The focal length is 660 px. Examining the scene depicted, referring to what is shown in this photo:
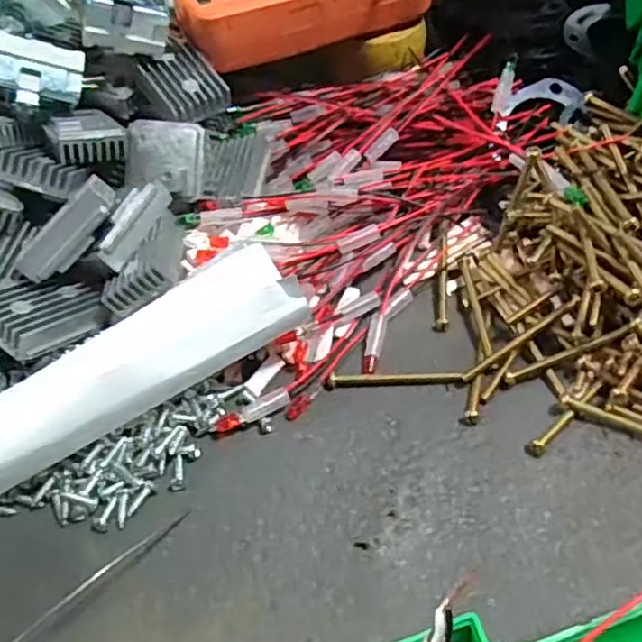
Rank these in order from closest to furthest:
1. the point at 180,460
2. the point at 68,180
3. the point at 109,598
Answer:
the point at 109,598
the point at 180,460
the point at 68,180

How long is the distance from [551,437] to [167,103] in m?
0.220

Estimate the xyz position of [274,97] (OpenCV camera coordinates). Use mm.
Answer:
(-24, -115, 340)

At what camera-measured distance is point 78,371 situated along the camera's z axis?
23.6 cm

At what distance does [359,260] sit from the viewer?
289 millimetres

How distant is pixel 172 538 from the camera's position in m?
0.232

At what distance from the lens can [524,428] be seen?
244 millimetres

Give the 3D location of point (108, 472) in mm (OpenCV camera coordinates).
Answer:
(-78, 55, 240)

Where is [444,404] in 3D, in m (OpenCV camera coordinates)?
(0.048, 0.033, 0.256)

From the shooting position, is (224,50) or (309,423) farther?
(224,50)

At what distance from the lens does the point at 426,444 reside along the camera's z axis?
0.809 ft

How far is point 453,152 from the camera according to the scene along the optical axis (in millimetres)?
313

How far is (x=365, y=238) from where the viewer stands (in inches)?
11.30

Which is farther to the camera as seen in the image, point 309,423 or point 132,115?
point 132,115

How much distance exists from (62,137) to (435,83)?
182mm

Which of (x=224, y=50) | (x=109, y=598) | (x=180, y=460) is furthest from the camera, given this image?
(x=224, y=50)

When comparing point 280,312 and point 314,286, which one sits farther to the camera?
point 314,286

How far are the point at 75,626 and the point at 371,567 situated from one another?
0.326 ft

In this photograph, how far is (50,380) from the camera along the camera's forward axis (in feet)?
0.781

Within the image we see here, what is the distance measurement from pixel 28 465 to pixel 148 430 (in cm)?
4.2

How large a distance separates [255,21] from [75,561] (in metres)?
0.248

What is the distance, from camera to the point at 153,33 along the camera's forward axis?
30.0 centimetres

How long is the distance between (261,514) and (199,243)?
0.120 m
